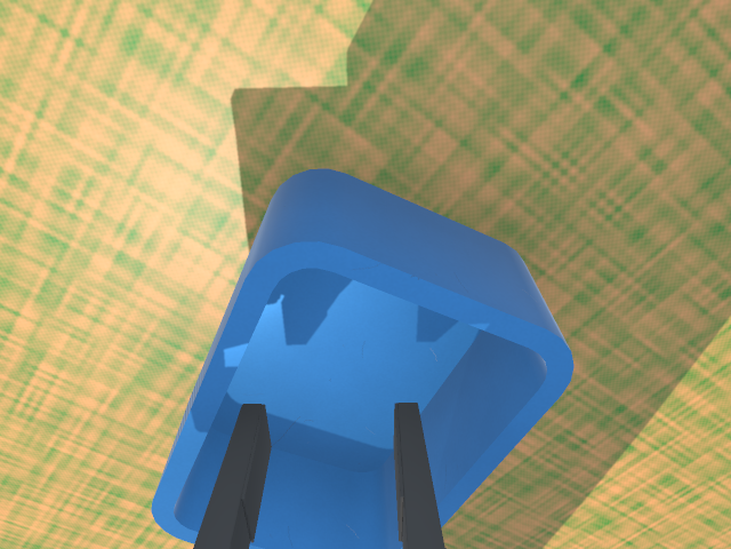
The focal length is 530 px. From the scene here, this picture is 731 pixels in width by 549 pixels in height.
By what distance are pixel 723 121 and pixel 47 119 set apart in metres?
0.160

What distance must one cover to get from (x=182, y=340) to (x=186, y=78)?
0.077 metres

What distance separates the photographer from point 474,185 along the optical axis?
0.135 meters

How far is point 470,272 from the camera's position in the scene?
0.386 feet

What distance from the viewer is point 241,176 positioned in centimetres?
13.3

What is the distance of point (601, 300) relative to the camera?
154 mm

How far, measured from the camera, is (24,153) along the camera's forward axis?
129 mm

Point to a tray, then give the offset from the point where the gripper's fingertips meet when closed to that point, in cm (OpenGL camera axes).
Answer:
(363, 364), offset (0.8, 1.1, -2.7)

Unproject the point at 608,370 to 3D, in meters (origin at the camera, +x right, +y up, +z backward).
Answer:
(0.077, -0.030, -0.169)

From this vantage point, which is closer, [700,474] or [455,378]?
[455,378]

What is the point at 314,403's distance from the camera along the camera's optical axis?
170 mm

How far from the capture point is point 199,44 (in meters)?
0.116

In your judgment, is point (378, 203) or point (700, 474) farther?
point (700, 474)

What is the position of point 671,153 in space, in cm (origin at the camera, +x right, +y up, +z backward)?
(7.5, 3.0, -13.1)

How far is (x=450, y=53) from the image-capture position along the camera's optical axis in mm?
118

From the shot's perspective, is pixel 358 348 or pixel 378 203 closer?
pixel 378 203

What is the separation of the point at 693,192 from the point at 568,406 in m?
0.078

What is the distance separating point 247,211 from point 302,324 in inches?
1.44
